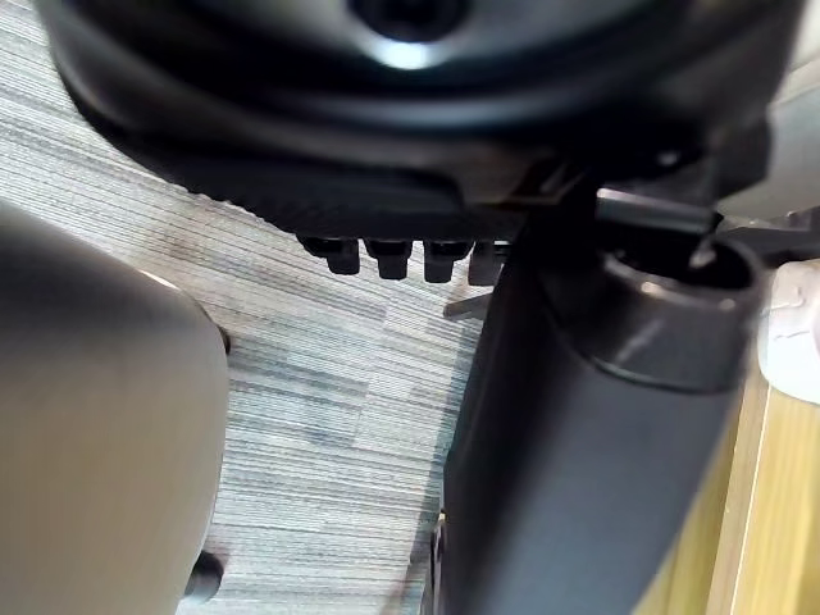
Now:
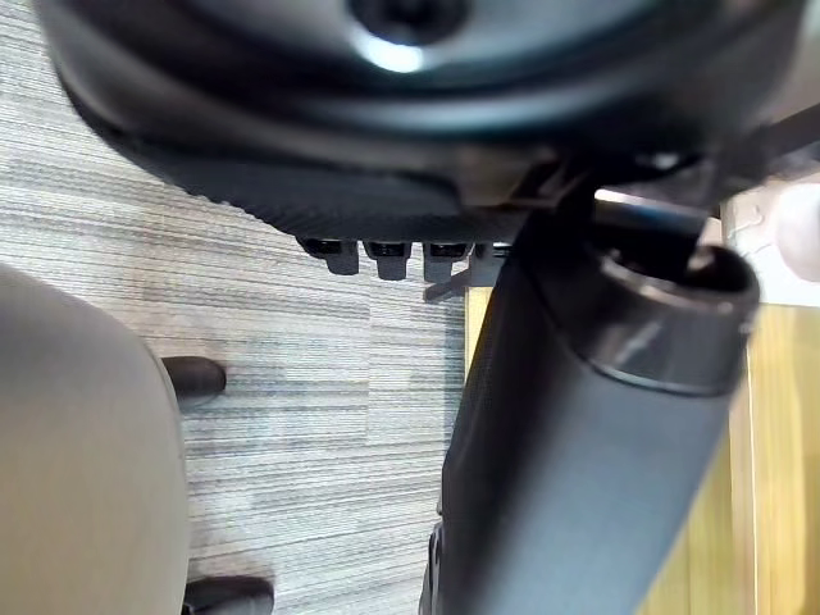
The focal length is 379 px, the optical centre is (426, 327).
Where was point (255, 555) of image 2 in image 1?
[216, 530]
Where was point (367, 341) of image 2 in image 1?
[376, 343]
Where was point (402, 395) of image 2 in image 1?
[400, 405]
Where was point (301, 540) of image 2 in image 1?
[264, 526]
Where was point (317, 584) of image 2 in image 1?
[269, 575]
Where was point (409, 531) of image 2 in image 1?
[374, 545]
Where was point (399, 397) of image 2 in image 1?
[395, 406]
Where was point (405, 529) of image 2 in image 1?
[371, 542]
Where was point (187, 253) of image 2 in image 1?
[222, 220]
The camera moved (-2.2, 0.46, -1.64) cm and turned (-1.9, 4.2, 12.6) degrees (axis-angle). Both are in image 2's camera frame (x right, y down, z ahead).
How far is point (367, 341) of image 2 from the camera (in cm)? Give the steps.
In image 1: (376, 343)
Lens distortion: small
Corrected for the turn = (376, 343) rotated by (1.9, -4.2, -12.6) degrees = (351, 344)
Disparity in x = 351 - 367 = -16 px
Pixels from centre = 351 - 426 = -75 px
Depth = (focal length × move right - pixels from centre × move ahead) / disparity = (379 × (-2.2) - (-75) × (-1.64)) / (-16) = (-833.8 - 123) / (-16) = -956.8 / (-16) = 59.8 cm
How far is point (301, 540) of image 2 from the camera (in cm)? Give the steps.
In image 1: (264, 526)
Lens distortion: small
Corrected for the turn = (264, 526) rotated by (1.9, -4.2, -12.6) degrees = (281, 550)
Disparity in x = 281 - 301 = -20 px
Pixels from centre = 281 - 426 = -145 px
Depth = (focal length × move right - pixels from centre × move ahead) / disparity = (379 × (-2.2) - (-145) × (-1.64)) / (-20) = (-833.8 - 237.8) / (-20) = -1071.6 / (-20) = 53.6 cm
